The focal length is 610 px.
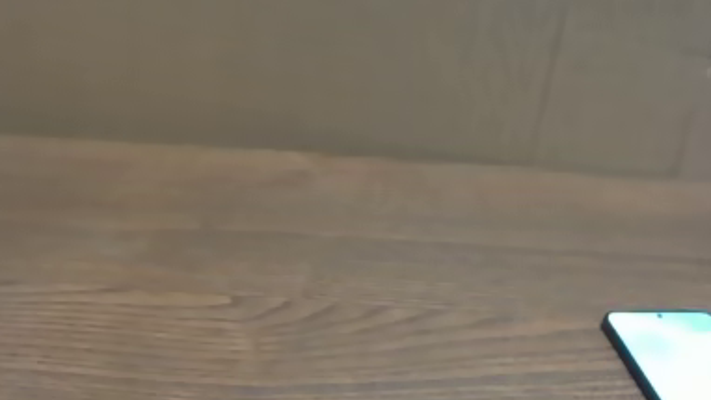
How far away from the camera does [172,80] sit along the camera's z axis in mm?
614

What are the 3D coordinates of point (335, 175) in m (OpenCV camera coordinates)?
(-0.019, -0.022, 0.578)

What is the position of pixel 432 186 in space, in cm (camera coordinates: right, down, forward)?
(7.1, -1.1, 56.9)

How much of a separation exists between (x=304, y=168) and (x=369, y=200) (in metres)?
0.088

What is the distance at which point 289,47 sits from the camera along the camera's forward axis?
1.941ft

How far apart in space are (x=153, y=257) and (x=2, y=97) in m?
0.336

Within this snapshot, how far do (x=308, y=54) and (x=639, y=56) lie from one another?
1.020 feet

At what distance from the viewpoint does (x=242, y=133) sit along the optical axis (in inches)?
25.00

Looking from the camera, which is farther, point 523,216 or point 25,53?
point 25,53

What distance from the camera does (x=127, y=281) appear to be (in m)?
0.407

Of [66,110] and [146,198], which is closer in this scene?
[146,198]

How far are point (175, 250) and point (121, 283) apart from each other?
5.3 cm

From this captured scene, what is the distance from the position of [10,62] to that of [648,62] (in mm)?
630

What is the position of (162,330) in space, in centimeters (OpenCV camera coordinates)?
(-11.9, 8.0, 36.5)

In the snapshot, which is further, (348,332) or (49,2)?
(49,2)

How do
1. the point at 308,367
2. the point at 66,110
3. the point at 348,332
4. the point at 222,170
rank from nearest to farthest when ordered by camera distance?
the point at 308,367, the point at 348,332, the point at 222,170, the point at 66,110

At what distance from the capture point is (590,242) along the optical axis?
49.2cm

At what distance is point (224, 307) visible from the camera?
15.27 inches

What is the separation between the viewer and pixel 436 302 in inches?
16.09

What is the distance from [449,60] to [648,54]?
0.183 m

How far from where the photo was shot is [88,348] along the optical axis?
346 millimetres

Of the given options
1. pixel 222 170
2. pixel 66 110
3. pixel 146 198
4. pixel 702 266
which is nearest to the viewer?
pixel 702 266

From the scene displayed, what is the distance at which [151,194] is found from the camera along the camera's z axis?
0.525 metres
